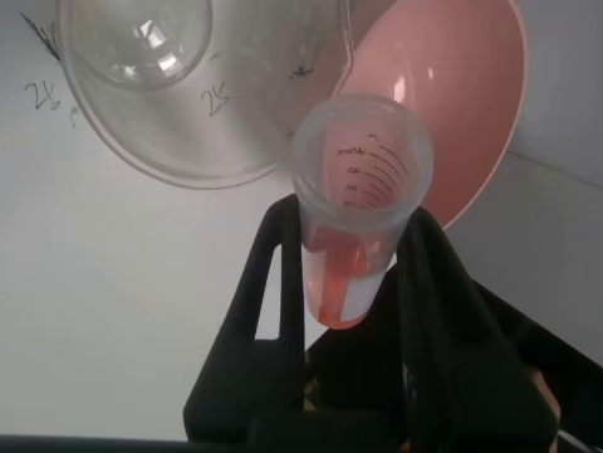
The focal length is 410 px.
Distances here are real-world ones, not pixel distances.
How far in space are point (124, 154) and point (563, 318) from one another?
23.73 inches

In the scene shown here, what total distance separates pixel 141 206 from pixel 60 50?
8.4cm

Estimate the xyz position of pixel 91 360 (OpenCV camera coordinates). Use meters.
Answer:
(-0.132, 0.084, 0.258)

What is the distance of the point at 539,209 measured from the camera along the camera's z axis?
0.444 metres

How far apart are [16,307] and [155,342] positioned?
0.287ft

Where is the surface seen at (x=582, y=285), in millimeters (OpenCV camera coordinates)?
(335, 70, 471)

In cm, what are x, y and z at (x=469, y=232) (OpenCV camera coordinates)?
(25.9, 0.9, 62.0)

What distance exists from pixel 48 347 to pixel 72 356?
16mm

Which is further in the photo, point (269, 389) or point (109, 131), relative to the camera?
point (109, 131)

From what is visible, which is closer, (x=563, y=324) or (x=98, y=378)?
(x=98, y=378)

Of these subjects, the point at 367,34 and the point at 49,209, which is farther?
the point at 49,209

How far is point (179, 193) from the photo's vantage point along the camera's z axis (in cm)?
23.7

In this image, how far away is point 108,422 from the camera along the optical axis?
290 millimetres

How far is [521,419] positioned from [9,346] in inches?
10.09

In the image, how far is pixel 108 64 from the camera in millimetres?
188

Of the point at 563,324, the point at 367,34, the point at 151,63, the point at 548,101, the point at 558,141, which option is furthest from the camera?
the point at 563,324

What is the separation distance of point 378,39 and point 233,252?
16.1 centimetres

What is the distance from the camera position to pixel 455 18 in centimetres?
22.4

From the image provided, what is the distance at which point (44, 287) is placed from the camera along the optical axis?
221 mm

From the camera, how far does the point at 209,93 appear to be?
0.719 ft

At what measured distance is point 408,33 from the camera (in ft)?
0.777

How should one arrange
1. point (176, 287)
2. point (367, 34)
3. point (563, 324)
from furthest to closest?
1. point (563, 324)
2. point (176, 287)
3. point (367, 34)

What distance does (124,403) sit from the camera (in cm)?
28.9
